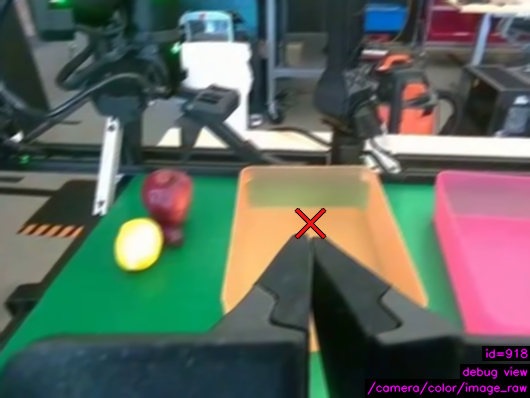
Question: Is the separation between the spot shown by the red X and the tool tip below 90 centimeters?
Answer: Yes

